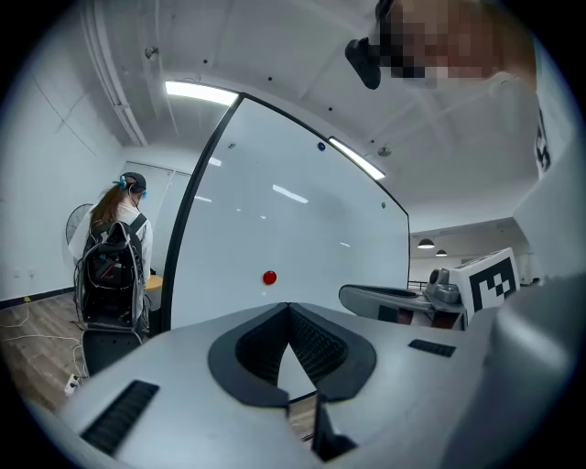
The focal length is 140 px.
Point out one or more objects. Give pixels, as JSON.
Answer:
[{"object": "black backpack", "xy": [113, 261]}]

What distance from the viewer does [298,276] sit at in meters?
0.314

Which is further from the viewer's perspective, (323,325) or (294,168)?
(294,168)

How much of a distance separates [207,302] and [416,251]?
191.23 inches

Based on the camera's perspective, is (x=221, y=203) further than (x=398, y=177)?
No

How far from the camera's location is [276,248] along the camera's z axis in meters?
0.292

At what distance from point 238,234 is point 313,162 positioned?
0.277m

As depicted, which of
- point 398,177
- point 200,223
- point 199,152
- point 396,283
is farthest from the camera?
point 398,177

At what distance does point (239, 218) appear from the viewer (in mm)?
258

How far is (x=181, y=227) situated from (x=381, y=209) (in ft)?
2.264

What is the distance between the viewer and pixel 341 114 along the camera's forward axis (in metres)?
1.742

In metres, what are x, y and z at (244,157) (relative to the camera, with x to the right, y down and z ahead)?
(-0.102, -0.168, 0.267)

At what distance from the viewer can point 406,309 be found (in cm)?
9.4

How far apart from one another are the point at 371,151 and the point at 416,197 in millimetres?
1548

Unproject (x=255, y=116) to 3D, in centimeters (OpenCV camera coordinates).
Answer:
(-9.4, -29.8, 27.9)

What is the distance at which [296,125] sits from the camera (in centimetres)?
33.8

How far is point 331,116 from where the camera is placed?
1.810 m

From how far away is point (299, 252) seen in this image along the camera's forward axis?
319 mm
